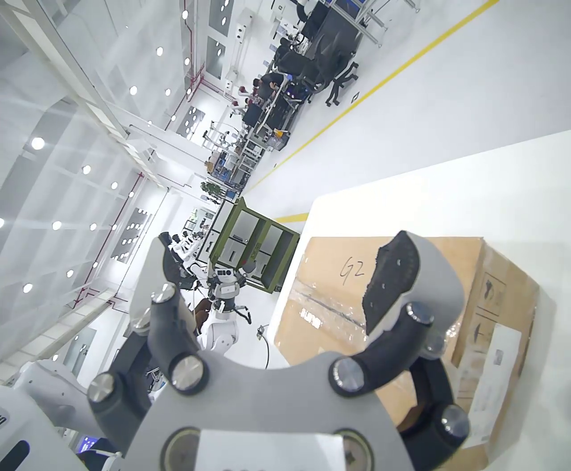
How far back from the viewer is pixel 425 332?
0.062 m

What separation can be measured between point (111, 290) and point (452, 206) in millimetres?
7490

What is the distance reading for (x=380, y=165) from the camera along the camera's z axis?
67.50 inches

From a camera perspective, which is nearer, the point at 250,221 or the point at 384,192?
the point at 384,192

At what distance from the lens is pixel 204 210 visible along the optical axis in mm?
6178

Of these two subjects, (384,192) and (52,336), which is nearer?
(384,192)

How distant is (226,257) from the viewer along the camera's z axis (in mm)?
2265

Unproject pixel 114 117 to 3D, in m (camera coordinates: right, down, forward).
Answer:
(-3.240, -2.135, 4.014)

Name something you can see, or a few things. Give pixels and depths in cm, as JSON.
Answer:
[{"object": "box", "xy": [321, 307], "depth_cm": 34.5}]

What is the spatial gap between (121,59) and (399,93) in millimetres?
4554

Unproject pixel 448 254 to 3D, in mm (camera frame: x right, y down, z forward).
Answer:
(167, 29, 202)

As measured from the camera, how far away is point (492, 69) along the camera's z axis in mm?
1119

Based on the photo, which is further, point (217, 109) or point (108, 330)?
point (217, 109)

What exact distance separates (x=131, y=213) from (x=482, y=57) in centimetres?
747.6

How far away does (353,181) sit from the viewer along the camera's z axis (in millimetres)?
1958

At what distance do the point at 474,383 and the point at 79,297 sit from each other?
788.8 cm

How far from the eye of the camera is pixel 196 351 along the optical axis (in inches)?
2.64

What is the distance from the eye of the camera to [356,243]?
1.099 ft
